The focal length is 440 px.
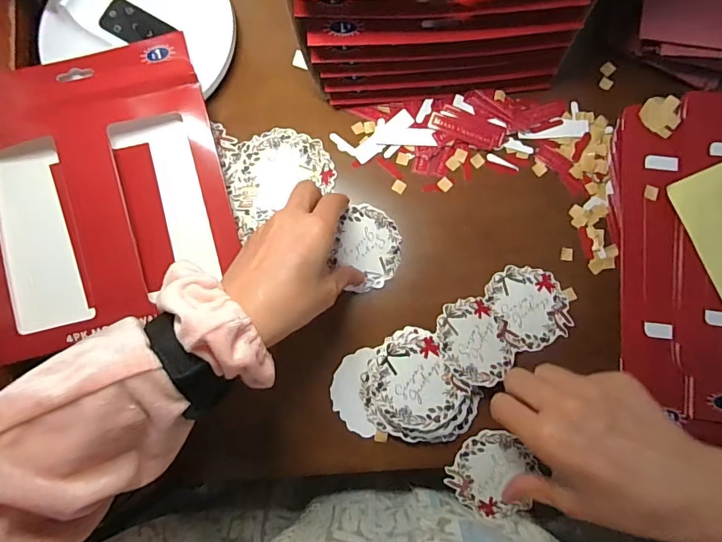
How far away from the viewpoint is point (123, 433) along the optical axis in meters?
0.223

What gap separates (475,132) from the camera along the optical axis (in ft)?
1.254

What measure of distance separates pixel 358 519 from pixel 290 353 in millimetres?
140

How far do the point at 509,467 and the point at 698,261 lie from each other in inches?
8.50

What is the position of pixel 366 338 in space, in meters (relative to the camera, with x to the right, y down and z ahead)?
(0.004, 0.055, 0.365)

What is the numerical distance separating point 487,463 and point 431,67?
32.3 centimetres

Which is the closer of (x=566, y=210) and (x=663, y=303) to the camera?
(x=663, y=303)

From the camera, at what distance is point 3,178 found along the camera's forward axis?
35.1cm

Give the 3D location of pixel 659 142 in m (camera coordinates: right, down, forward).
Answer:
(0.241, -0.104, 0.355)

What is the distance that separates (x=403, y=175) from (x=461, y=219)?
63mm

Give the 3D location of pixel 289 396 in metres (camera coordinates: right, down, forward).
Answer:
(-0.057, 0.100, 0.352)

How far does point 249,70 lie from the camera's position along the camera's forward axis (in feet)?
1.338

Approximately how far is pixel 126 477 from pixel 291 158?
0.263m

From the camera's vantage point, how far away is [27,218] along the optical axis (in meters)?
0.353

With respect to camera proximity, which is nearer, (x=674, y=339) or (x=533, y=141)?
(x=674, y=339)

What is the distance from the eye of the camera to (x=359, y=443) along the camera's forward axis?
0.353m

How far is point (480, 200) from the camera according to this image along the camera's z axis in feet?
1.251

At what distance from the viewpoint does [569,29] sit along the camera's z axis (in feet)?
1.042

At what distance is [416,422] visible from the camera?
1.087 feet

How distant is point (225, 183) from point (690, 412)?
1.311 feet
